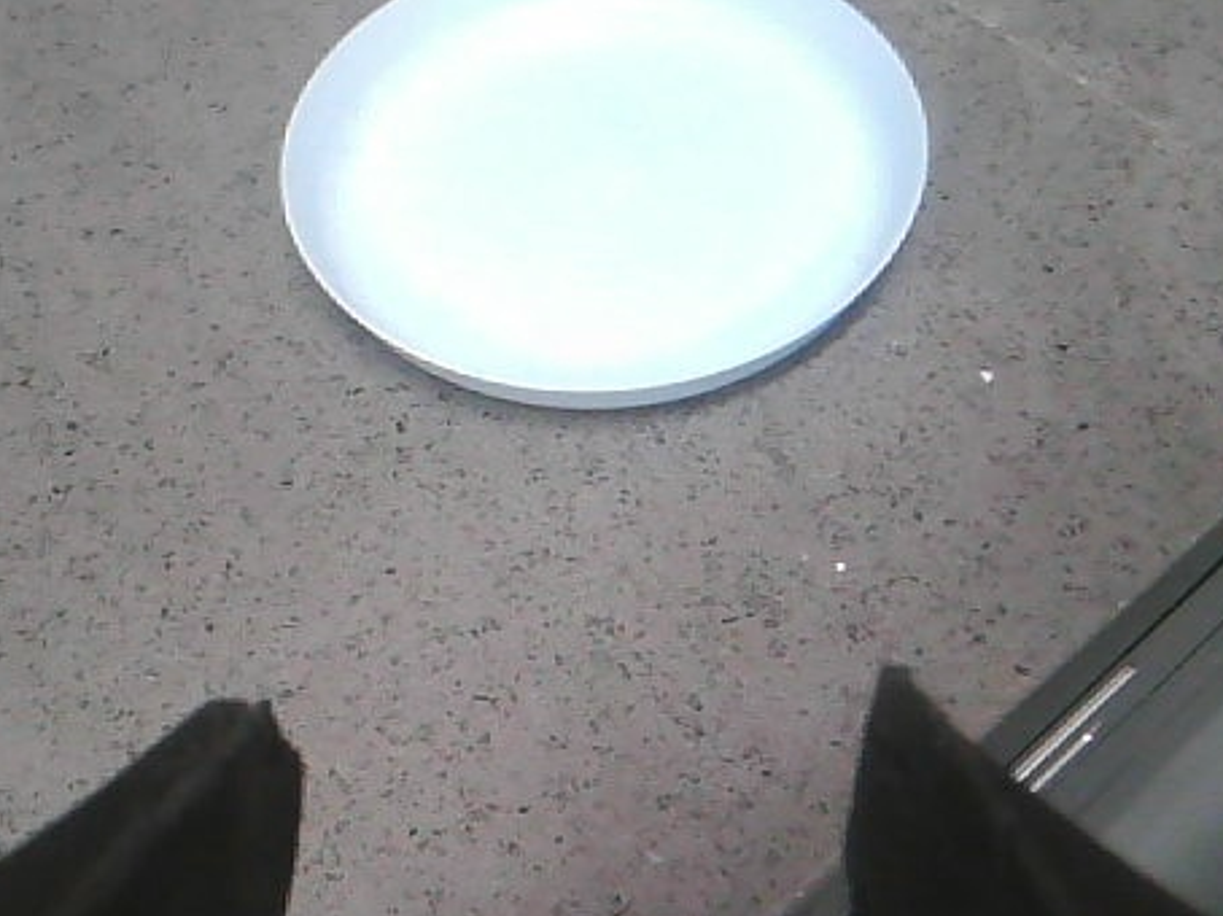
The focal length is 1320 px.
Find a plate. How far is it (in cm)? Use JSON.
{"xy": [599, 171], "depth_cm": 39.3}
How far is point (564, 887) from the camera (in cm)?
28.3
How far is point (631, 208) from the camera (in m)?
0.384
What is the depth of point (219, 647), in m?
0.320
